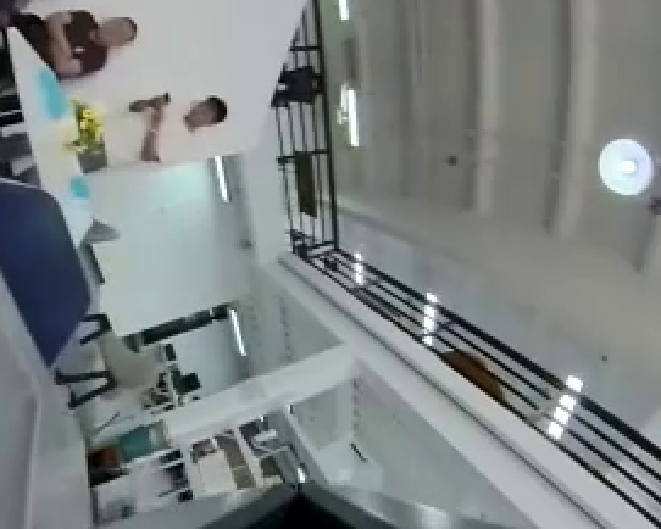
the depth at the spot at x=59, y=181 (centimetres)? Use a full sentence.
The depth of the spot at x=59, y=181 is 105.6 cm.

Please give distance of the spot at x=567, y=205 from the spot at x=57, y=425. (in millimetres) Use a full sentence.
Measured point to point, the spot at x=567, y=205 and the spot at x=57, y=425 are 5652 mm apart.

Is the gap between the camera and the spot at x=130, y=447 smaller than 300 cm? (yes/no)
Yes.

